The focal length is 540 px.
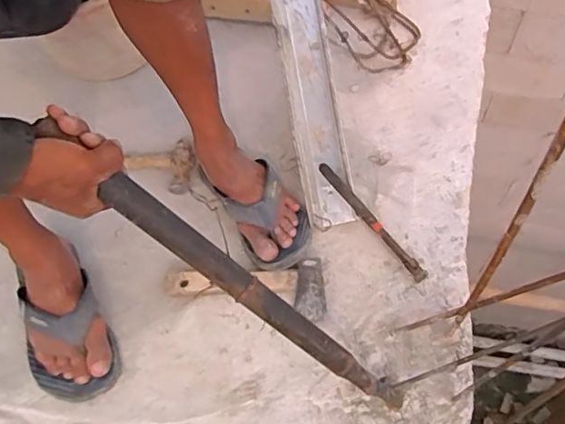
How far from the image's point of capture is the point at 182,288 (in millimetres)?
782

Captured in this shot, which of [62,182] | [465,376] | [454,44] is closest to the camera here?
[62,182]

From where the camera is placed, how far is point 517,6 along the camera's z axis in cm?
177.5

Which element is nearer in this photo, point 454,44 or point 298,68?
point 298,68

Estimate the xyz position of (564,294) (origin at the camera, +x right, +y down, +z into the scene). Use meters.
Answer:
(1.239, 0.363, 2.251)

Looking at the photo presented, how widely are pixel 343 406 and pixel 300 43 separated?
55.2cm

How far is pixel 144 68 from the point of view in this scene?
3.395 ft

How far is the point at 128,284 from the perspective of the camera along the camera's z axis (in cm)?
81.8

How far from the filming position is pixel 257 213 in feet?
2.63

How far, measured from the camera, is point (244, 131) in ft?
3.04

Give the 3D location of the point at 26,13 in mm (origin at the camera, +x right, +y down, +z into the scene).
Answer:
(-343, -268, 754)

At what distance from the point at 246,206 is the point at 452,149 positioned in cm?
35.5

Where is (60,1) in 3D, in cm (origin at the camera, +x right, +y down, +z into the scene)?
(-30.4, -29.1, 77.0)

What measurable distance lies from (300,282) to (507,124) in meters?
2.05

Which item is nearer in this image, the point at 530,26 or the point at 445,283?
the point at 445,283

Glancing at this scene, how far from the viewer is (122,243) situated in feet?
2.78

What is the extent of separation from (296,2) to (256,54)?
0.13 m

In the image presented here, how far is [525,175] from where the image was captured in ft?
8.17

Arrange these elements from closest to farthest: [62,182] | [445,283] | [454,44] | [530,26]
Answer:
[62,182], [445,283], [454,44], [530,26]

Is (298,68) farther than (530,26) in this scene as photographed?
No

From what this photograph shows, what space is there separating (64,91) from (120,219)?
12.14 inches

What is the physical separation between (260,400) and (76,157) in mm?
412

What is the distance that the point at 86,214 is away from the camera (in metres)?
0.50
